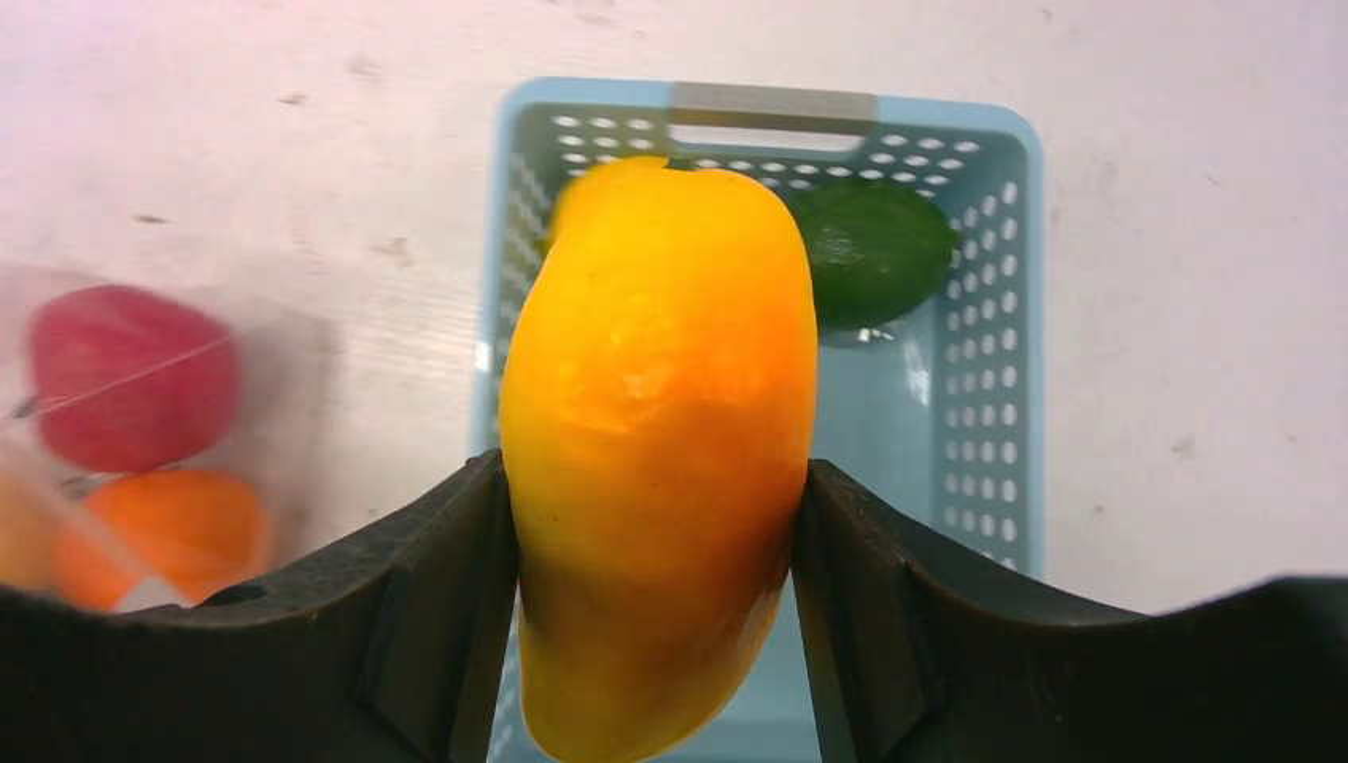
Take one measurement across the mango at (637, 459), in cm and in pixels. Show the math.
True size ≈ 5.3 cm
Opposite edges: (502, 455), (805, 466)
Apparent size = sqrt((805 - 502)^2 + (466 - 455)^2) = 303 px
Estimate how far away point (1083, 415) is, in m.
0.340
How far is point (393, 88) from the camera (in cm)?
34.7
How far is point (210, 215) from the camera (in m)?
0.340
